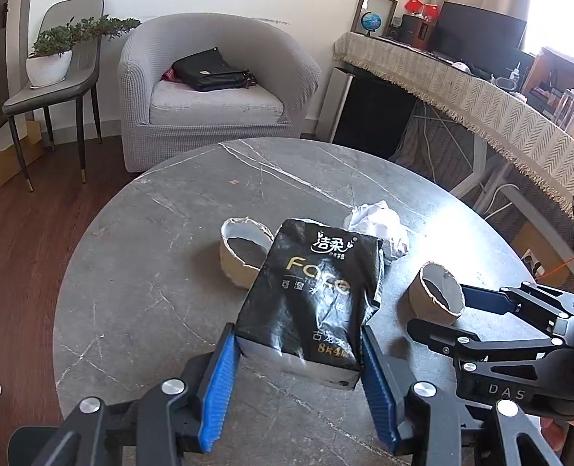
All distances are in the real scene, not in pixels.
the spot at (x=353, y=103)–the spot at (x=212, y=356) distance - 1556 mm
camera range to the spot at (x=462, y=170) - 1288 mm
further back: the spot at (x=212, y=356) or the spot at (x=327, y=172) - The spot at (x=327, y=172)
range to the spot at (x=159, y=380) - 135 mm
the spot at (x=353, y=103) depth estimate - 1418 mm
